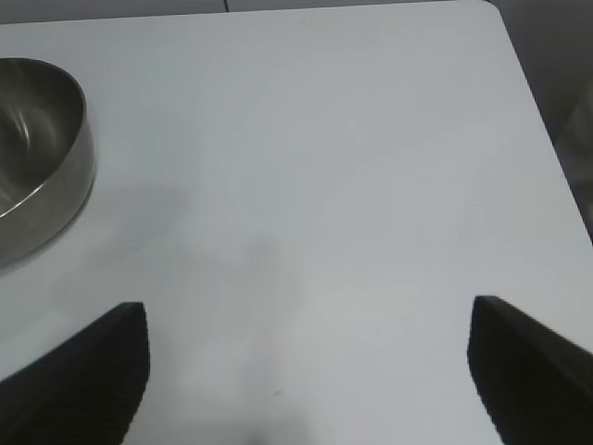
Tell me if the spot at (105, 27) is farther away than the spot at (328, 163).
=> Yes
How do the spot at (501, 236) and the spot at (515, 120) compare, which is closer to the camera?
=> The spot at (501, 236)
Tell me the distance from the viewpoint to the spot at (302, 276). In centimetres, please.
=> 36 centimeters
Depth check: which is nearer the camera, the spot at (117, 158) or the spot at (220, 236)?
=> The spot at (220, 236)
